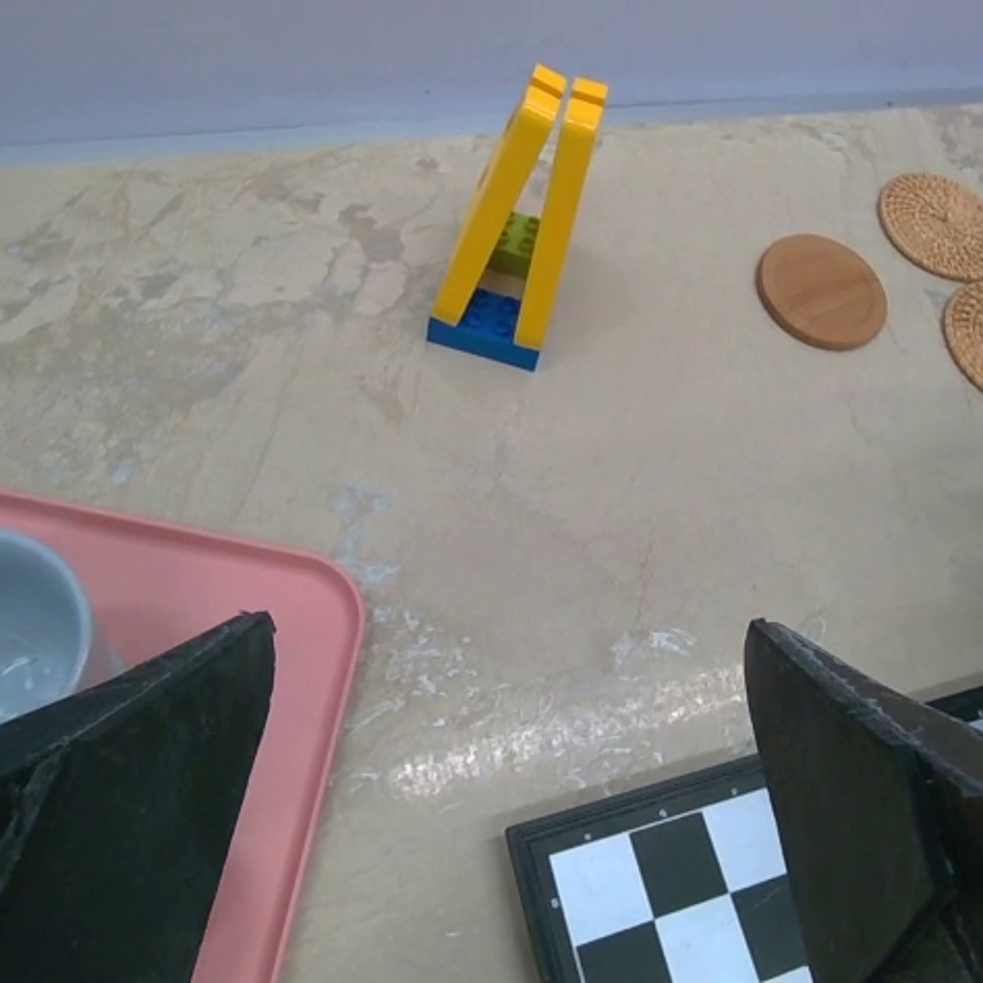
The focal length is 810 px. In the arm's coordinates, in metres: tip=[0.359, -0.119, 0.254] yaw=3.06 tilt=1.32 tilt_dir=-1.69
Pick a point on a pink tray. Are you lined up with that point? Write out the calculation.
Pink tray: at (162, 581)
Spot straight below the gripper: (439, 803)
Gap right in the image ≈ -0.134 m
Gap up in the image ≈ 0.092 m
Image right, in the arm's axes = (cos(yaw), sin(yaw)) = (cos(3.06), sin(3.06)) = (-0.997, 0.082)
Image up, in the arm's axes = (-sin(yaw), cos(yaw)) = (-0.082, -0.997)
Move = gap right * image right + gap up * image up = -0.134 * (-0.997, 0.082) + 0.092 * (-0.082, -0.997) = (0.126, -0.103) m
New position = tip + move = (0.359, -0.119) + (0.126, -0.103) = (0.485, -0.222) m
Distance to move = sqrt(0.126^2 + (-0.103)^2) = 0.163 m
Lined up (within 0.02 m)? 0.163 >= 0.02, so no
